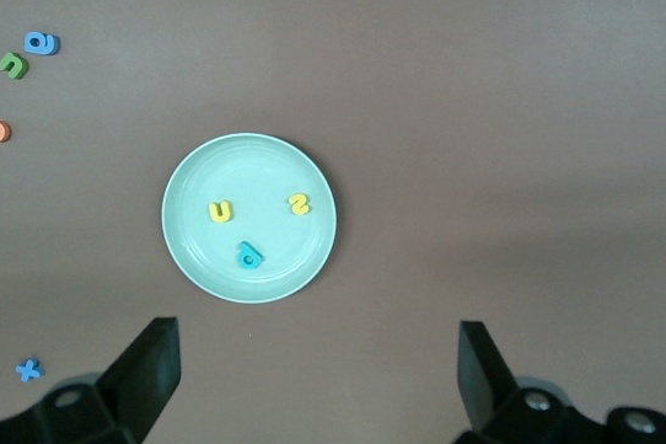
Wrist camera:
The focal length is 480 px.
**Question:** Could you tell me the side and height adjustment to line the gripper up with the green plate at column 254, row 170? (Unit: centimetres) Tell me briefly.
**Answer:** Roughly 10.1 cm left and 0.0 cm up.

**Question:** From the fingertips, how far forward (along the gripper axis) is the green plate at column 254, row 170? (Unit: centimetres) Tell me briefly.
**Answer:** The green plate at column 254, row 170: 39.2 cm.

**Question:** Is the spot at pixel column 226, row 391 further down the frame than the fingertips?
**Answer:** Yes.

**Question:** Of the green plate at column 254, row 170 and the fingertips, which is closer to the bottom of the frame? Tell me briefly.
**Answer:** The fingertips are closer to the bottom edge than the green plate at column 254, row 170.

